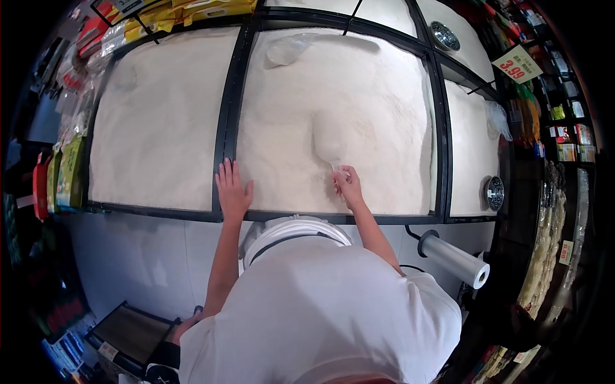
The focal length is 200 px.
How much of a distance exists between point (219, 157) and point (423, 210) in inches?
31.42

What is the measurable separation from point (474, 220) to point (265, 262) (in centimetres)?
97.3

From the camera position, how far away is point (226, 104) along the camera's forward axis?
53.5 centimetres

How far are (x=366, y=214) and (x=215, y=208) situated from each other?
440 mm

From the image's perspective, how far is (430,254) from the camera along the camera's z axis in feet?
2.103

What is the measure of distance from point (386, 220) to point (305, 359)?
0.549 metres

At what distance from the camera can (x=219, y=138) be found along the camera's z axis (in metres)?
0.544

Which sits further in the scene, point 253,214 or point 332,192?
point 332,192

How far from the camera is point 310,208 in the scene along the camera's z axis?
642mm

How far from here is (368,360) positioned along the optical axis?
13.5 cm

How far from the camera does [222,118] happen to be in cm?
53.9

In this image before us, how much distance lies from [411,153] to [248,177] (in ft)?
2.078

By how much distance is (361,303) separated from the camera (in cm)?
19.3

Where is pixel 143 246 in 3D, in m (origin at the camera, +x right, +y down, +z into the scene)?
(-1.728, 0.506, 1.530)

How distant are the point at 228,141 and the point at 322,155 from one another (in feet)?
0.961

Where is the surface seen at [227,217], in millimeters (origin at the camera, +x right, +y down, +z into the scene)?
(-213, 49, 507)

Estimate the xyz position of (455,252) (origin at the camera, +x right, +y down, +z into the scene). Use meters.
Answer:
(0.529, 0.188, 0.530)

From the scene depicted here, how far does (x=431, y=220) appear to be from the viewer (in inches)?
25.51

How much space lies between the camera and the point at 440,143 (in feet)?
2.125
